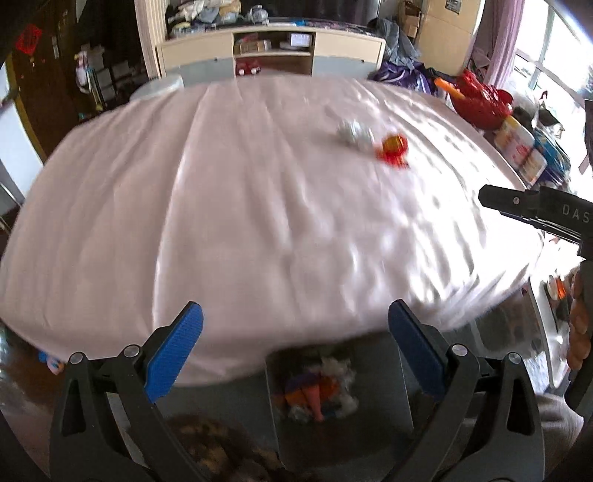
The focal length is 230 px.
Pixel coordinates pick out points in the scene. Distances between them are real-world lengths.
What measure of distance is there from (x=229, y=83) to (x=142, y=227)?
382mm

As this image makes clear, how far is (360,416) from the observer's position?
0.374m

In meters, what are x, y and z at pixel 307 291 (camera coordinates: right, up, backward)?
(0.008, -0.039, -0.167)

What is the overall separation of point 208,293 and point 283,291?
57 mm

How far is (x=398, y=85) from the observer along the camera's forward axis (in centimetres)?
119.0

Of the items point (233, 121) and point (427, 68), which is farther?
point (427, 68)

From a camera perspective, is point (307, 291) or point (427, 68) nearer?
point (307, 291)

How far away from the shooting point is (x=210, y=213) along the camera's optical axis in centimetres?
20.0

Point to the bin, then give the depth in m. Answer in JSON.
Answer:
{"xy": [371, 415], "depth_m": 0.375}

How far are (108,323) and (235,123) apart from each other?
0.293 meters

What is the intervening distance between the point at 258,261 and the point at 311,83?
42.7cm

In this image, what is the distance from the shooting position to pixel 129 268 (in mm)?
162

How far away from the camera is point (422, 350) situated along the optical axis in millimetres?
69

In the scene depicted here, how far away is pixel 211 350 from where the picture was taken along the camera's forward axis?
0.494 feet

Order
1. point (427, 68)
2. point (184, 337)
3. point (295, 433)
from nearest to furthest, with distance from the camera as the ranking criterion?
point (184, 337), point (295, 433), point (427, 68)

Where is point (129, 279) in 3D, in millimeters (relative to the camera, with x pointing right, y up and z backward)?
(-145, -35, -157)

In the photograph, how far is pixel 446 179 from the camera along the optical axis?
259 millimetres

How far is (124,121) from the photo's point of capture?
0.319 meters
